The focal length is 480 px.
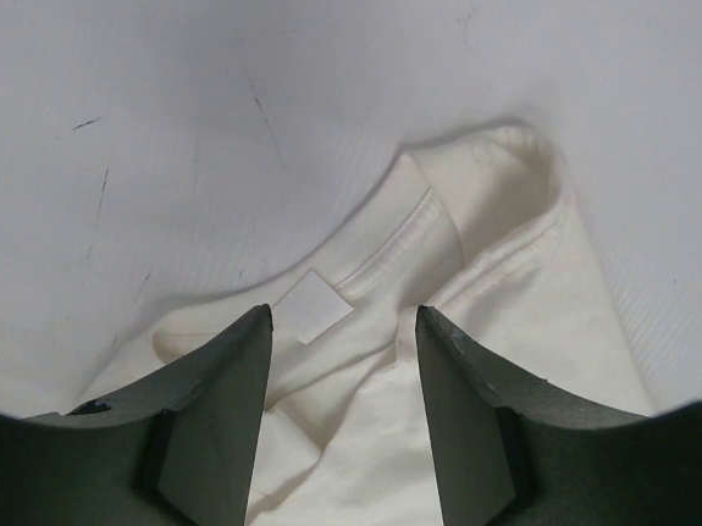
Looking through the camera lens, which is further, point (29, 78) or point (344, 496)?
point (344, 496)

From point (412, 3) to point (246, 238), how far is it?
0.12 metres

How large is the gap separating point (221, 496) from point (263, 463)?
15.7 centimetres

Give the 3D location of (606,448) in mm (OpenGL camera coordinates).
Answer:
(24, -18, -46)

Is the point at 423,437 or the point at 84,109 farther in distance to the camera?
the point at 423,437

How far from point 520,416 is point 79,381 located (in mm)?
243

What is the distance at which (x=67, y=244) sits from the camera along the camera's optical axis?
0.717 feet

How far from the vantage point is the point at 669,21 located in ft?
0.66

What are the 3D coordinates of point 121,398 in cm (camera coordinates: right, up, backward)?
(-3.8, -2.2, -7.9)

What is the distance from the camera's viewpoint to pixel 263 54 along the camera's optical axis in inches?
7.74

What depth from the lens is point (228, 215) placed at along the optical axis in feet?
0.71

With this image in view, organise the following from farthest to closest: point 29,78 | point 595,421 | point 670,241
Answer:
1. point 670,241
2. point 29,78
3. point 595,421

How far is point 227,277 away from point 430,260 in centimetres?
9.6

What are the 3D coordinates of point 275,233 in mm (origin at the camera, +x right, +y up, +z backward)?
(-35, 14, -221)

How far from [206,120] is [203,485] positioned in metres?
0.16

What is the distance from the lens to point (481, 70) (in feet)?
0.67

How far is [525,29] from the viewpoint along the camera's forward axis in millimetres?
199

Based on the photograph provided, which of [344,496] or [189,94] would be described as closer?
[189,94]

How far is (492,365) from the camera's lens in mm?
95

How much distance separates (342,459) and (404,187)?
0.14 m

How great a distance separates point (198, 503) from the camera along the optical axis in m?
0.08

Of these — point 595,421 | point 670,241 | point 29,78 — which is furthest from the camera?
point 670,241

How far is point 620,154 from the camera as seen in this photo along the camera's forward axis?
8.55 inches
